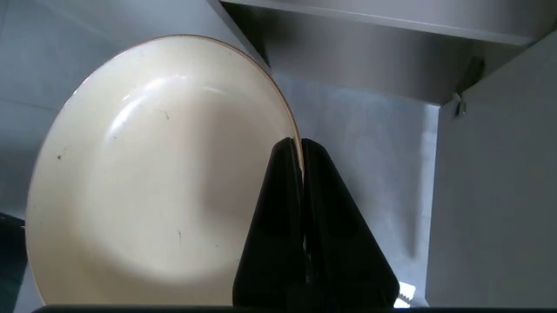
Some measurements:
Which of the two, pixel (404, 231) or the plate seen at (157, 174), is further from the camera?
Pixel (404, 231) is the farther one.
